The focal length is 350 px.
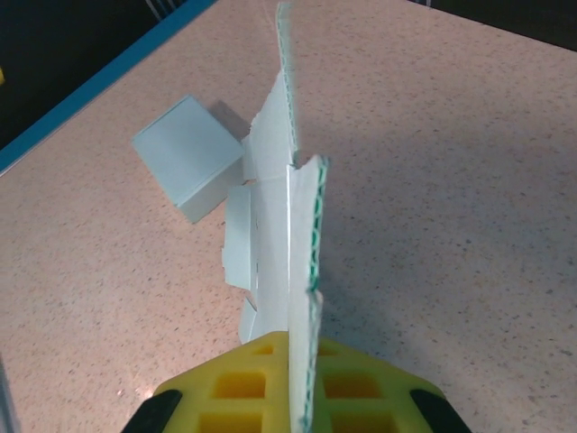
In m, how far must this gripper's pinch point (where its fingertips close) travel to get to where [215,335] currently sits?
0.278

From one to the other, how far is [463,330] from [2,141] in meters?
0.789

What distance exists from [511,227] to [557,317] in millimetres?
82

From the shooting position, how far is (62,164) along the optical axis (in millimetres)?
552

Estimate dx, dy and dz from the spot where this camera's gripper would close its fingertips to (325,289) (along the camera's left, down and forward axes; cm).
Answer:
(-3.3, 3.2, 24.7)

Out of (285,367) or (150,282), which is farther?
(150,282)

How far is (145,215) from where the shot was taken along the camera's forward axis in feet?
1.478

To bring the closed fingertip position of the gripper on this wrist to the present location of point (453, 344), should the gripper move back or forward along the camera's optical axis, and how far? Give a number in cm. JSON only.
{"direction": "forward", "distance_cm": 19.4}

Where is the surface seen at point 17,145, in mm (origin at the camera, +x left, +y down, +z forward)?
(496, -136, 636)

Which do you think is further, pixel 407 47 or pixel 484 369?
pixel 407 47

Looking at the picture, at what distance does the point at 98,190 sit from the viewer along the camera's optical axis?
1.638 feet

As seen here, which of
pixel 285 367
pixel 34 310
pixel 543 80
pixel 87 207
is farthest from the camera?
pixel 87 207

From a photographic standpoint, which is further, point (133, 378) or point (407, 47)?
point (407, 47)

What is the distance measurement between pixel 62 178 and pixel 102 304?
247 millimetres

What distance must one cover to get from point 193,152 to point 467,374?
35.4cm

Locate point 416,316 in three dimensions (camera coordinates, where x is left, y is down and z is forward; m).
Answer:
(-0.110, 0.083, 0.305)

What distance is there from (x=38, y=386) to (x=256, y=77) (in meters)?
0.469

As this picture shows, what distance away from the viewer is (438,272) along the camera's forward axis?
0.316 m

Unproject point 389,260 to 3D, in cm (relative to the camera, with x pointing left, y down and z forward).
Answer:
(-9.4, 3.8, 33.4)

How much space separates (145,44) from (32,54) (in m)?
0.187

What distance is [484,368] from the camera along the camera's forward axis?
0.273 m

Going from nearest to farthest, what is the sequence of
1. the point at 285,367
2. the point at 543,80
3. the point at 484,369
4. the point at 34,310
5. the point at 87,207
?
the point at 285,367
the point at 484,369
the point at 543,80
the point at 34,310
the point at 87,207

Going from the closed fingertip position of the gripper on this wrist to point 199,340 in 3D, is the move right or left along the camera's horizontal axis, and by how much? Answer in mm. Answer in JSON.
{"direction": "left", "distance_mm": 91}

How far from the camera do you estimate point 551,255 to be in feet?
0.970

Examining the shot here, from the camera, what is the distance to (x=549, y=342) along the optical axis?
0.268 meters

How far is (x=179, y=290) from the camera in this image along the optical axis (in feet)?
1.263

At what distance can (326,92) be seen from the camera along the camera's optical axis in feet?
1.508
